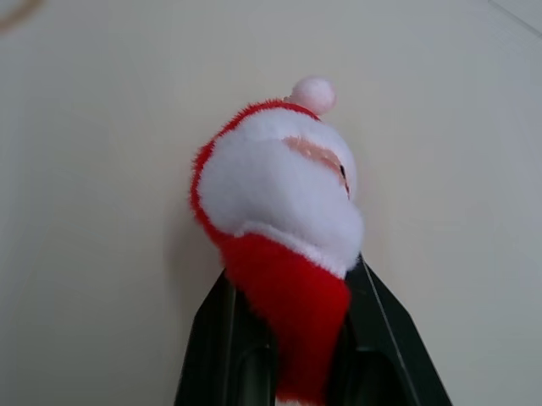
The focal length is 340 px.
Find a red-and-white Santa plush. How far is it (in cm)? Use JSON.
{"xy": [273, 188], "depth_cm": 6.5}
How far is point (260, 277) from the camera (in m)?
0.061
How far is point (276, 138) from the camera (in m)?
0.074
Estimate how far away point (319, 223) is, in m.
0.060
